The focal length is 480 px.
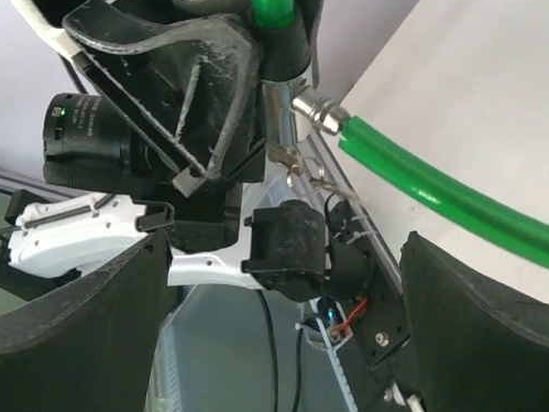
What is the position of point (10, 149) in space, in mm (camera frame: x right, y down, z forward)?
(-380, -82, 690)

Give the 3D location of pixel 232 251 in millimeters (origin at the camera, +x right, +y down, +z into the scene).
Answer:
(-40, 43, 457)

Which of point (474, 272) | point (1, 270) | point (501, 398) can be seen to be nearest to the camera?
point (501, 398)

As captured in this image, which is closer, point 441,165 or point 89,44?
point 89,44

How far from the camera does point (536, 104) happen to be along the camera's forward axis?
16.76 inches

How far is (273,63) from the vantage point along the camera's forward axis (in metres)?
0.15

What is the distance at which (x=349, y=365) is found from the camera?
51.8cm

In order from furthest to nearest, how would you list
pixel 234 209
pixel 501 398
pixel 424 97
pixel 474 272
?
1. pixel 424 97
2. pixel 234 209
3. pixel 474 272
4. pixel 501 398

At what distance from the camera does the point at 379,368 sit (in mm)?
484

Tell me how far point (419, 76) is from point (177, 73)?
440 mm

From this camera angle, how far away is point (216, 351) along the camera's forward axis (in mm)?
756

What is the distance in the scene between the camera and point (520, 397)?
0.07 meters

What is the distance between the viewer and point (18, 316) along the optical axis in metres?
0.09

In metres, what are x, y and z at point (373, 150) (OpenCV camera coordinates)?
(0.034, -0.019, 0.159)

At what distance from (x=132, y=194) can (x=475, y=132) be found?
1.129ft

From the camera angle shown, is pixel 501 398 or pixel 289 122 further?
pixel 289 122

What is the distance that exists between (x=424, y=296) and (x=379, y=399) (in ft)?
1.29

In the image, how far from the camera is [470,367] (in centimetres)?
9.2

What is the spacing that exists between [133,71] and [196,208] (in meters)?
0.14

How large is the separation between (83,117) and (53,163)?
0.04 m

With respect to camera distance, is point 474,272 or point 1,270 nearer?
point 474,272

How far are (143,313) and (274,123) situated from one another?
8.7cm

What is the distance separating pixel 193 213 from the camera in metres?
0.33
